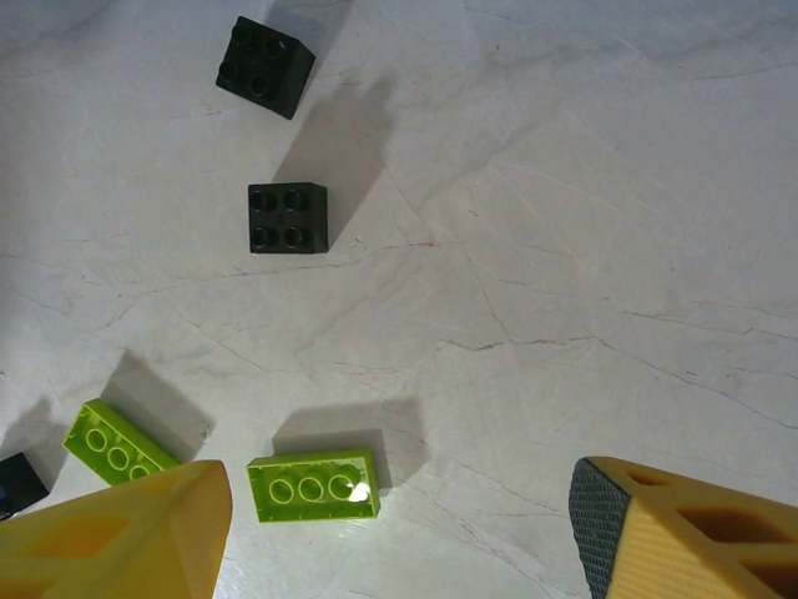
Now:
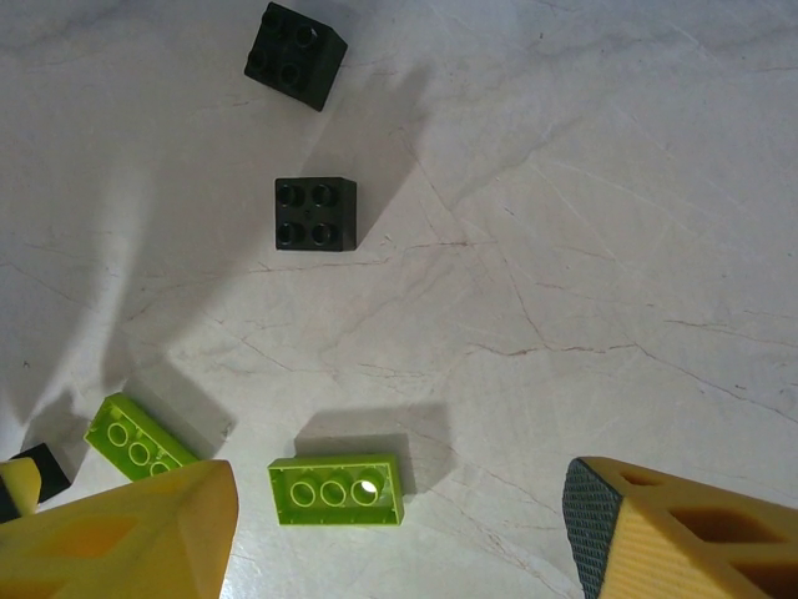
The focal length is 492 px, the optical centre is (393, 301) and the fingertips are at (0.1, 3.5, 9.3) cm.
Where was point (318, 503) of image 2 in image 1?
[297, 500]
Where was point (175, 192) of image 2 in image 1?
[150, 200]
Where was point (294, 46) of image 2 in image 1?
[264, 58]
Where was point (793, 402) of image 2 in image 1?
[739, 385]
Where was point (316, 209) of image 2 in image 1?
[288, 213]
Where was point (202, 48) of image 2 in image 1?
[175, 60]
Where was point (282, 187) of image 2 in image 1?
[255, 193]
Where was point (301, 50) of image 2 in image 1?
[270, 62]
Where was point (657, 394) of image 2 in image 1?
[616, 383]
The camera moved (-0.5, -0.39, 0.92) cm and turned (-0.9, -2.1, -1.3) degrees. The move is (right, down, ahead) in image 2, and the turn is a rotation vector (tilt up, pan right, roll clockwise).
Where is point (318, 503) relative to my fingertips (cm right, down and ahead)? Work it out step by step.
Same point in image 1: (297, 500)
Lens distortion: small
With the camera's turn undone = (297, 500) rotated by (0.9, 2.1, 1.3) degrees = (312, 488)
Parallax in y = 488 − 503 = -15 px
Pixels from centre = 488 − 301 = 187 px
Depth = (focal length × move down − pixels from centre × move ahead) ÷ parallax = (492 × (-0.39) − 187 × 0.92) ÷ (-15) = (-191.88 − 172.04) ÷ (-15) = -363.92 ÷ (-15) = 24.3 cm
Right of the camera = (x − centre x) × depth ÷ focal length = (318 − 393) × 24.3 ÷ 492 = -3.7 cm
Down from the camera = (y − centre y) × depth ÷ focal length = (503 − 301) × 24.3 ÷ 492 = 10.0 cm
From the fingertips = (right, down, depth) − fingertips = (-3.7, 10.0, 24.3) − (0.1, 3.5, 9.3) = (-3.8, 6.5, 15.0) cm
Between the fingers? no
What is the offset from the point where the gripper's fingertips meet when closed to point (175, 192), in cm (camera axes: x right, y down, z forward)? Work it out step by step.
Same point in image 1: (150, 200)
Lens distortion: small
With the camera's turn undone = (150, 200) rotated by (0.9, 2.1, 1.3) degrees = (174, 189)
Parallax in y = 189 − 192 = -3 px, too small to triangulate
Depth by eye ≈ 24.9 cm
Right of the camera = (x − centre x) × depth ÷ focal length = (175 − 393) × 24.9 ÷ 492 = -11.0 cm
Down from the camera = (y − centre y) × depth ÷ focal length = (192 − 301) × 24.9 ÷ 492 = -5.5 cm
From the fingertips = (right, down, depth) − fingertips = (-11.0, -5.5, 24.9) − (0.1, 3.5, 9.3) = (-11.1, -9.0, 15.6) cm
Between the fingers? no
